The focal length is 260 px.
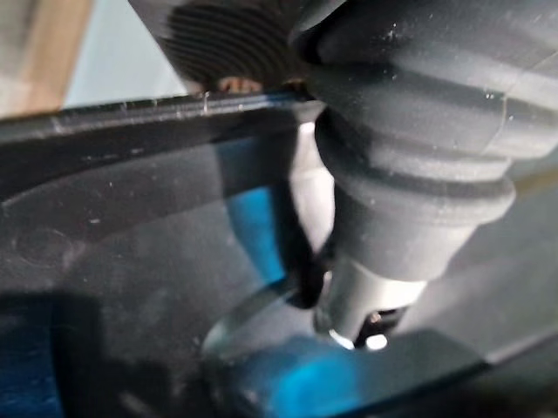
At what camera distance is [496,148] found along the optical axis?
2.39 inches

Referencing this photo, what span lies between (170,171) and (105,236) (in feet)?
0.150

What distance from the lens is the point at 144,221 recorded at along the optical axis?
13.1 cm

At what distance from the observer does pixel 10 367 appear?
11.3 cm

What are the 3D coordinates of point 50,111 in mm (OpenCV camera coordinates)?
(-61, -28, 67)

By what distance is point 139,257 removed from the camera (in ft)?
0.457

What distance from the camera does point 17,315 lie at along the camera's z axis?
0.119m

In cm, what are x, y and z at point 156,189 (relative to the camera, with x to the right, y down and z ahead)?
(-6.3, -1.4, 12.6)

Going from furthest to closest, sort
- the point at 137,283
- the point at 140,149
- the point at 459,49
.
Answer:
the point at 137,283, the point at 140,149, the point at 459,49

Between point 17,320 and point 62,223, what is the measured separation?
0.050 m

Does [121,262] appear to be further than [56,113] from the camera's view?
Yes

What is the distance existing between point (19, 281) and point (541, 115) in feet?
0.647

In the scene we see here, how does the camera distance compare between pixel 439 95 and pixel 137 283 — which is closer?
pixel 439 95

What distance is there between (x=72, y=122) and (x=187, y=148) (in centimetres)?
5.4

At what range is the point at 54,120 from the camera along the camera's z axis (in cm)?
6.7

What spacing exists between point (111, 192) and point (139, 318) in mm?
83

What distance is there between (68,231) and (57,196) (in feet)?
0.056

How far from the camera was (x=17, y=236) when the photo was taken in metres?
0.114

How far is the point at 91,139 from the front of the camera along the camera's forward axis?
0.080m

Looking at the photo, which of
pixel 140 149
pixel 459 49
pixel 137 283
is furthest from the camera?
pixel 137 283

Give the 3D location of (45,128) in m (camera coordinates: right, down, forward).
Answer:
(-0.062, -0.023, 0.067)

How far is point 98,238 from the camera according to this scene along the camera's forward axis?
12.8cm

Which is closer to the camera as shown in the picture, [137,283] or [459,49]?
[459,49]
